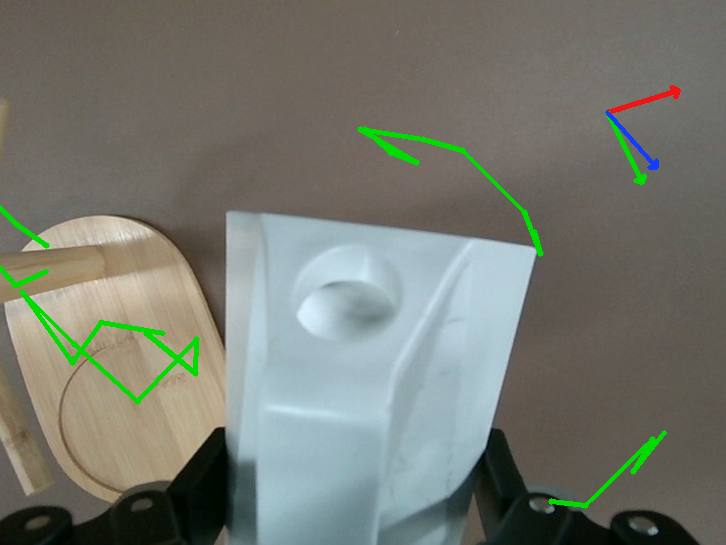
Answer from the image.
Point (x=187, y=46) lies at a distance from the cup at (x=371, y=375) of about 12.9 in.
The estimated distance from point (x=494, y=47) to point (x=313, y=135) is 6.1 in.
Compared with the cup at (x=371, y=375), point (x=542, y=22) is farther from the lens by 10.2 in.
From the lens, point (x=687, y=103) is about 15.8 in away.
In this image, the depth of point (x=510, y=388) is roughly 16.1 in.
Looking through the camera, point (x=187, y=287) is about 14.5 in away.
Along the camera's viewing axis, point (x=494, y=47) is 15.1 in out.
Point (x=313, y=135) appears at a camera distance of 14.8 in.
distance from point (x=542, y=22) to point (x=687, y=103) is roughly 5.5 in
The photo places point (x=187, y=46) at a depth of 14.3 in.
